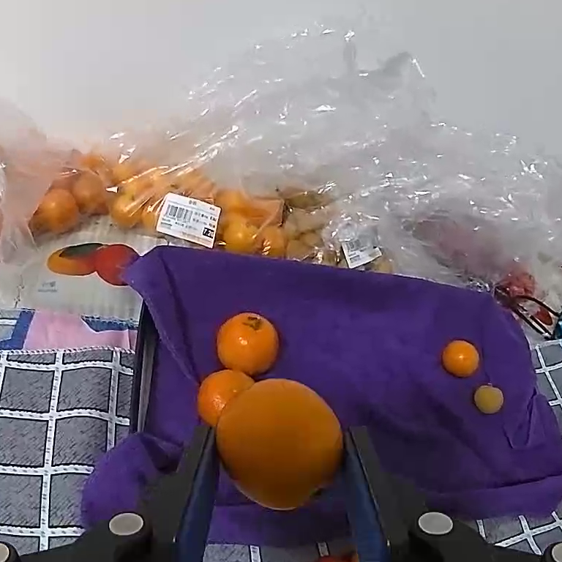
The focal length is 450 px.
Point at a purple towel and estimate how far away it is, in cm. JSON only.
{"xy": [365, 339], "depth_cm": 37.2}
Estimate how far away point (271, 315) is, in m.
0.362
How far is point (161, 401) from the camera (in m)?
0.283
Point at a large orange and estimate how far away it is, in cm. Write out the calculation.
Pixel: (279, 438)
Endpoints: (238, 394), (319, 488)
Size in the image = √((319 - 238)² + (488 - 394)²) = 124 px
True size ≈ 3.3 cm
Distance from the camera = focal length × true size / size in the image = 450 × 3.3 / 124 = 12.0 cm
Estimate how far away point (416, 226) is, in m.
0.392
